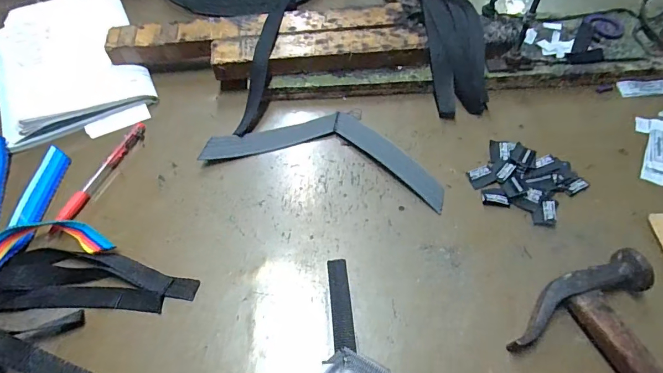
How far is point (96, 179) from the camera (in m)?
0.366
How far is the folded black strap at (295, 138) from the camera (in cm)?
38.6
